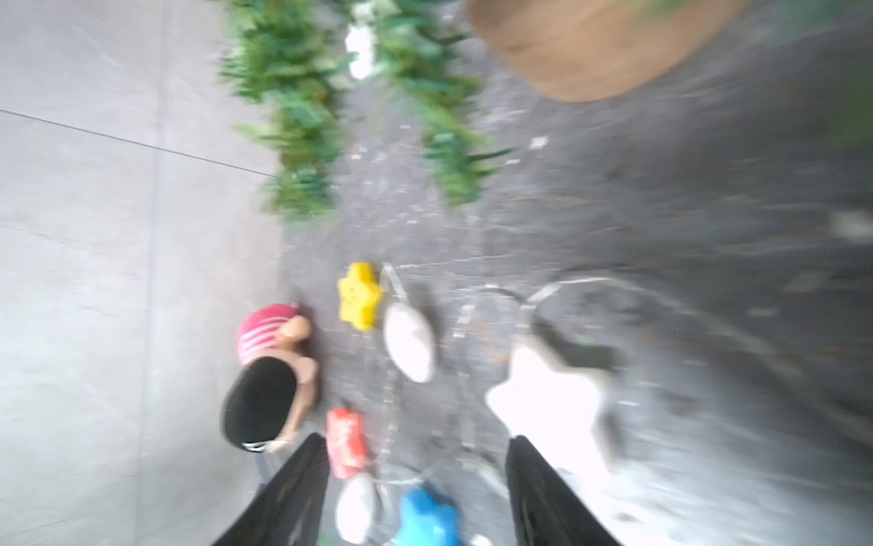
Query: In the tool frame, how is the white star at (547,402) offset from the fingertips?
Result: Right by 5.8 centimeters, down by 2.5 centimeters, forward by 3.9 centimeters.
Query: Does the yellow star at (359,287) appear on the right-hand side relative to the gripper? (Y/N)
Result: N.
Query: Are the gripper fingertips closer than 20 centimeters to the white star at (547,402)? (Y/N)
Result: Y.
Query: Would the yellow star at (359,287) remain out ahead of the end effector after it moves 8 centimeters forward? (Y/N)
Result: Y.
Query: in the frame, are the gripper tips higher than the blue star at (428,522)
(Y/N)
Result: Y.
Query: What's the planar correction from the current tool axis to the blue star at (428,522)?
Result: Right by 0.4 centimeters, down by 13.6 centimeters.
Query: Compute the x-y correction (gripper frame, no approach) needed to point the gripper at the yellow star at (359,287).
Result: Left by 5.9 centimeters, down by 4.9 centimeters.
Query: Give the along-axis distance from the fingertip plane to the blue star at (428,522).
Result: 4.8 centimeters.
